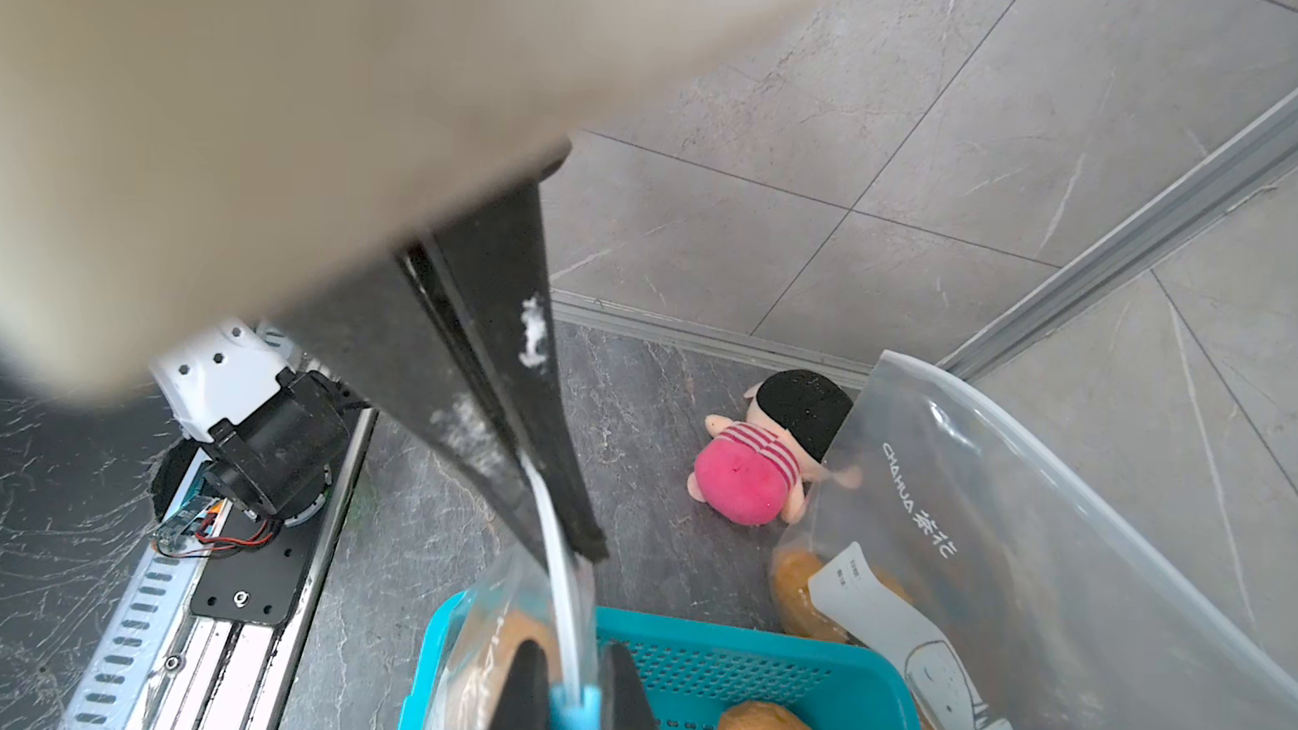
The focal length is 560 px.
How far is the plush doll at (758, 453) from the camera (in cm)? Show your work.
Actual size ≈ 16.2 cm
Edge pixels: (729, 518), (798, 369)
Size in the image = √((798 - 729)² + (518 - 369)²) = 164 px
Depth = focal length × actual size / size in the image = 560 × 16.2 / 164 = 55.3 cm
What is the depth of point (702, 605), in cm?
50.7
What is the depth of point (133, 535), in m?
0.428
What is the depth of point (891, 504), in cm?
36.0
